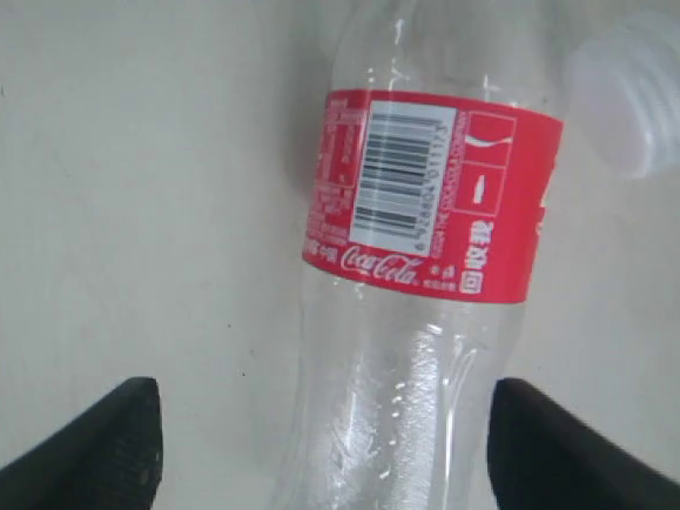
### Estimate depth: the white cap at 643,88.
about 147 millimetres

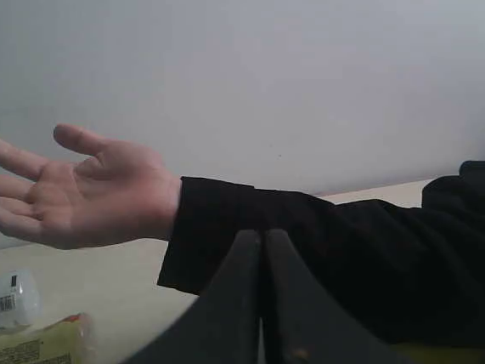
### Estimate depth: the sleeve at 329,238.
about 292 millimetres

